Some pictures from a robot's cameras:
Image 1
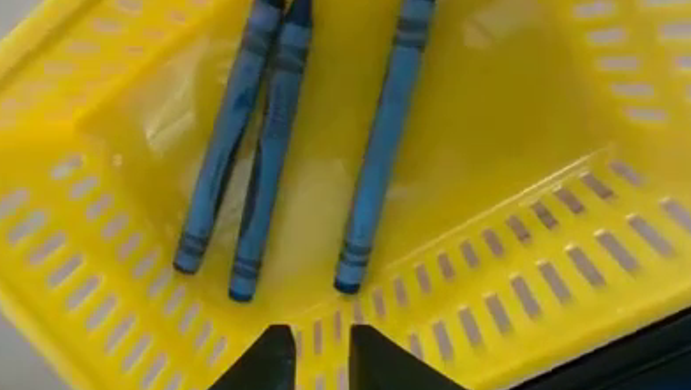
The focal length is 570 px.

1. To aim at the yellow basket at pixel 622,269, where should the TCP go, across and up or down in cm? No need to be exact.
6 centimetres to the right and 1 centimetre up.
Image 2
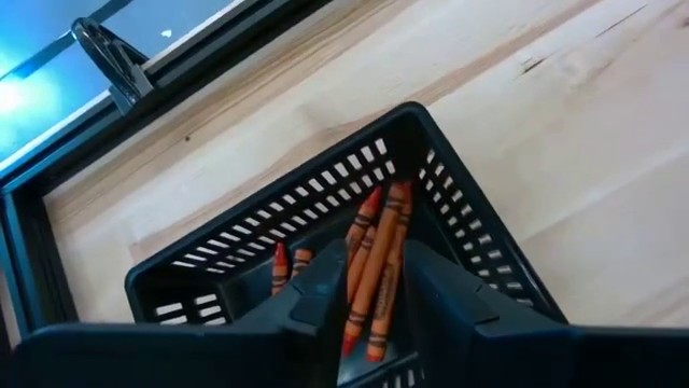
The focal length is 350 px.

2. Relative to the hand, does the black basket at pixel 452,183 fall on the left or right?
Right.
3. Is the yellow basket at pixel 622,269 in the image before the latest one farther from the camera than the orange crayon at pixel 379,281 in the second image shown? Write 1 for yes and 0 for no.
0
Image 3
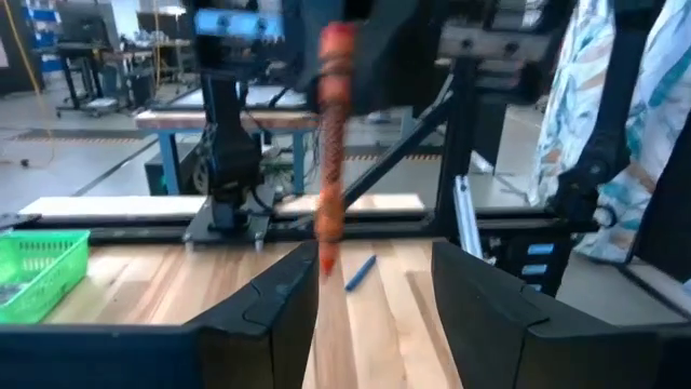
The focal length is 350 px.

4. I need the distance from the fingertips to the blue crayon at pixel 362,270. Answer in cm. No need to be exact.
Approximately 40 centimetres.
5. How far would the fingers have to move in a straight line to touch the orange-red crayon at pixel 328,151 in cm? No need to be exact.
Approximately 4 centimetres.
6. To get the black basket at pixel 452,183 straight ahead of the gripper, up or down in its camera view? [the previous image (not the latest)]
Up.
